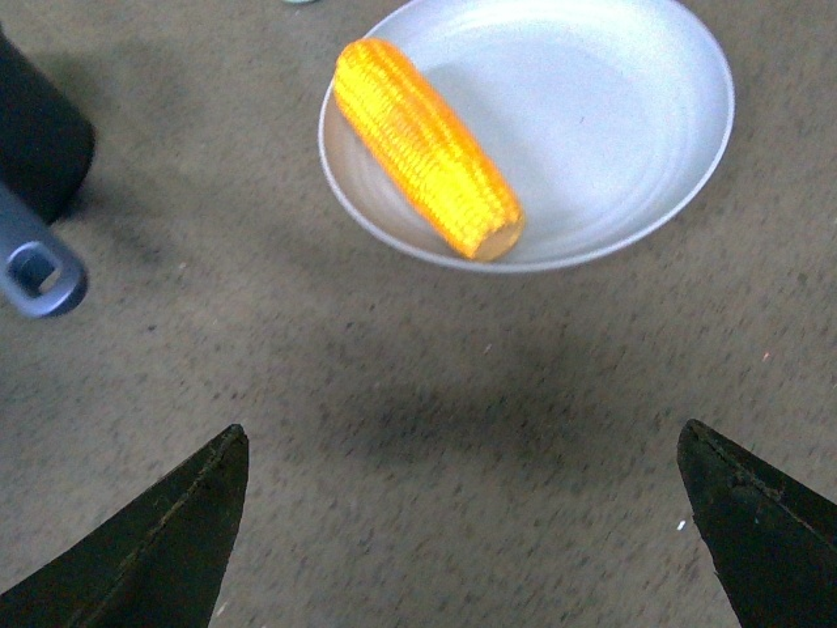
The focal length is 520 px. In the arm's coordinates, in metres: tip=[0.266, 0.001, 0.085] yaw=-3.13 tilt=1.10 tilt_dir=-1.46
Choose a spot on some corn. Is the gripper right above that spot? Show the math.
Corn: at (406, 123)
Going straight down, the gripper lands at: (492, 553)
Offset right in the picture ≈ -0.029 m
Offset up in the picture ≈ 0.190 m
Picture right, in the arm's axes = (cos(yaw), sin(yaw)) = (cos(-3.13), sin(-3.13)) = (-1.000, -0.012)
Picture up, in the arm's axes = (-sin(yaw), cos(yaw)) = (0.012, -1.000)
Move = offset right × picture right + offset up × picture up = -0.029 × (-1.000, -0.012) + 0.190 × (0.012, -1.000) = (0.031, -0.190) m
Goal = tip + move = (0.266, 0.001) + (0.031, -0.190) = (0.297, -0.189) m
Distance to move = √(0.031² + (-0.190)²) = 0.193 m
Lined up (within 0.02 m)? 0.193 ≥ 0.02, so no
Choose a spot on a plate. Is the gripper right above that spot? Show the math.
Plate: at (597, 101)
Going straight down, the gripper lands at: (492, 553)
Offset right in the picture ≈ 0.078 m
Offset up in the picture ≈ 0.241 m
Picture right, in the arm's axes = (cos(yaw), sin(yaw)) = (cos(-3.13), sin(-3.13)) = (-1.000, -0.012)
Picture up, in the arm's axes = (-sin(yaw), cos(yaw)) = (0.012, -1.000)
Move = offset right × picture right + offset up × picture up = 0.078 × (-1.000, -0.012) + 0.241 × (0.012, -1.000) = (-0.075, -0.242) m
Goal = tip + move = (0.266, 0.001) + (-0.075, -0.242) = (0.191, -0.241) m
Distance to move = √((-0.075)² + (-0.242)²) = 0.253 m
Lined up (within 0.02 m)? 0.253 ≥ 0.02, so no
